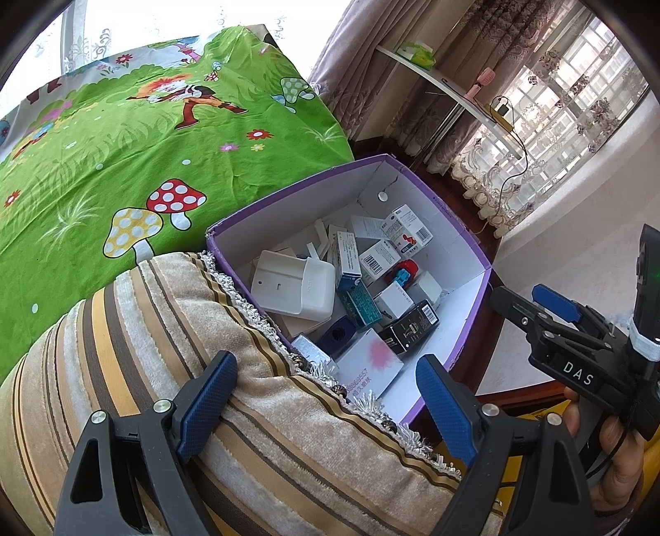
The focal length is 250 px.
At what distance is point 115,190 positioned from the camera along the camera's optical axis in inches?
7.42

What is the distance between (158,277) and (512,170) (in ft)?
5.55

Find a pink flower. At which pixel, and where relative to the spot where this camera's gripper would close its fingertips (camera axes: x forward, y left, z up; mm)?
(229, 147), offset (130, 116, 202)

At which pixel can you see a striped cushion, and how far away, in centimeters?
(166, 331), 10.2 centimeters

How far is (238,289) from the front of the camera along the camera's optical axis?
0.19 metres

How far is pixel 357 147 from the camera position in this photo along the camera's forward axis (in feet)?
4.40

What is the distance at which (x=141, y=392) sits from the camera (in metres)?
0.08

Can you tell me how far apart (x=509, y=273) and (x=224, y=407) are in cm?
158.0

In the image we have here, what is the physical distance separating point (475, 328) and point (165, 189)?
1.31 m

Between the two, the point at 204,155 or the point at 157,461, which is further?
the point at 204,155

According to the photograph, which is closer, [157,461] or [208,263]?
[157,461]

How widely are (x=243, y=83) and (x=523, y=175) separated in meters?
1.51

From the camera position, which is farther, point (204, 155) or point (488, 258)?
point (488, 258)

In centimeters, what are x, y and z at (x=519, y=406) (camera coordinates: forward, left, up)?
(60.8, -66.2, -41.4)

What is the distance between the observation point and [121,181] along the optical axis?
195 mm

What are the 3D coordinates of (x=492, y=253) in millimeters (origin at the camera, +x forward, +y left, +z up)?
(1378, -1075, 206)

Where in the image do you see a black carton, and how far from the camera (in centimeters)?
[408,332], 31.7 centimeters

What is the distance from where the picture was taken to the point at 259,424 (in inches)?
3.36

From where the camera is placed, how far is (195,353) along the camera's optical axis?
0.10 meters

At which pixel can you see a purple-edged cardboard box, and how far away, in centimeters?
(474,254), 34.0 centimeters

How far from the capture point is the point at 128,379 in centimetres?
7.8

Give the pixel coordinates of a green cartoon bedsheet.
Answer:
[123, 144]
